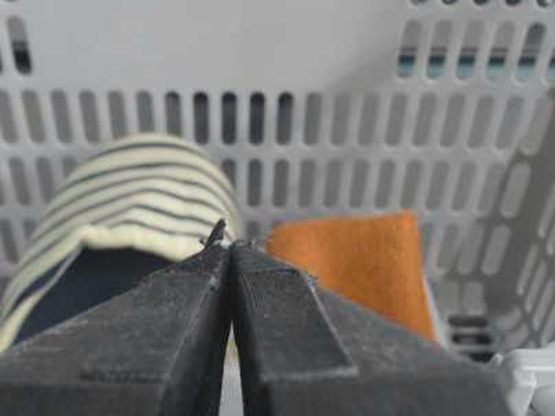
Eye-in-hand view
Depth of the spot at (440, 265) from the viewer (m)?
0.562 m.

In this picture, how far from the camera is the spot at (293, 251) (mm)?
441 mm.

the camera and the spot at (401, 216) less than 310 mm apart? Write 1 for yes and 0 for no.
0

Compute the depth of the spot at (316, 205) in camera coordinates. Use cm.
It's about 52.4 cm away.

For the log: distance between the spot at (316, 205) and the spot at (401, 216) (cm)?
I get 9.1 cm.

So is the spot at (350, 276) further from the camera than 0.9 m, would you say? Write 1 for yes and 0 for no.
0

